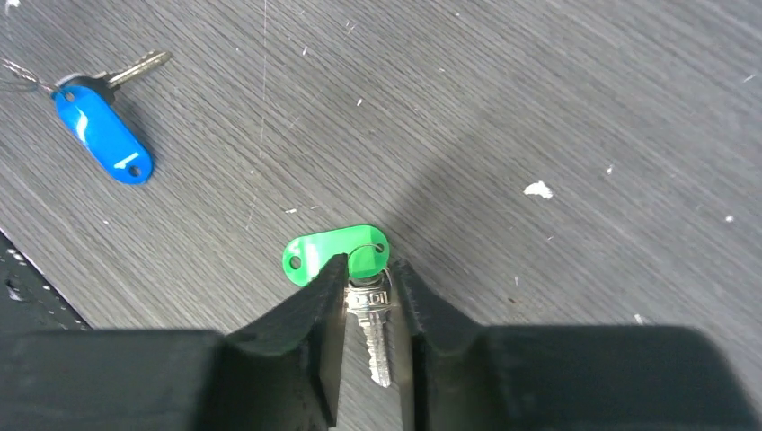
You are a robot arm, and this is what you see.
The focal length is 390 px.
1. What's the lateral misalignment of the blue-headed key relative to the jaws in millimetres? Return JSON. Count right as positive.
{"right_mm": -124}
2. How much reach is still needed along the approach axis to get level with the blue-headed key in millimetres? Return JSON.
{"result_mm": 67}
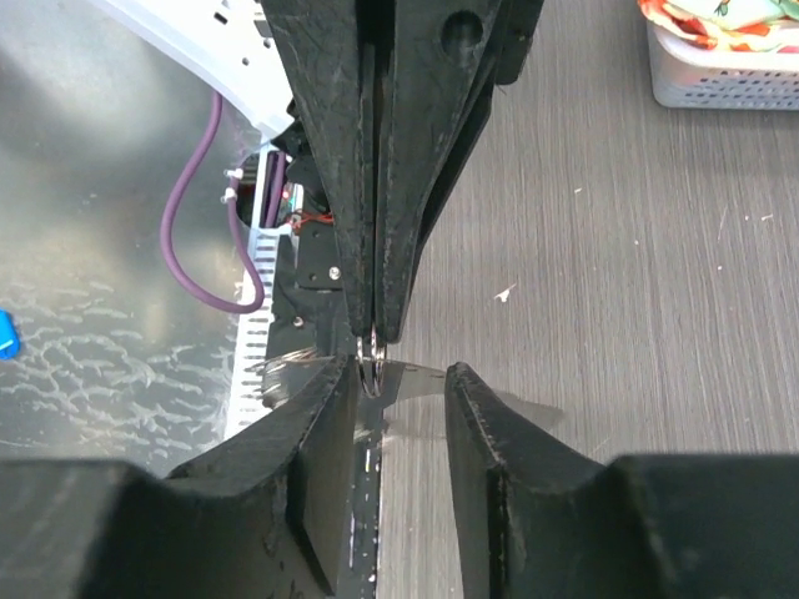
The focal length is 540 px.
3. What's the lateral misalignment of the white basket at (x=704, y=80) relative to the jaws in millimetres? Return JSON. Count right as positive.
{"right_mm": 248}
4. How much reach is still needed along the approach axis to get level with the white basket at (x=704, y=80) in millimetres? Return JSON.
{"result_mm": 344}
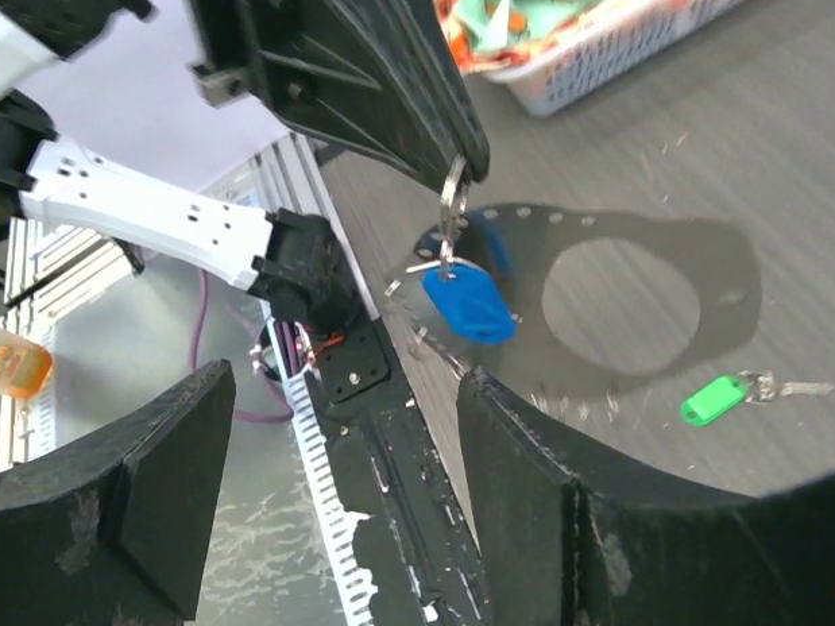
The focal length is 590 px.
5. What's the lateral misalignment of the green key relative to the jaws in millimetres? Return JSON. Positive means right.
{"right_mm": 280}
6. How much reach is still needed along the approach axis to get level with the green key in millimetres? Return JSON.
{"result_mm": 147}
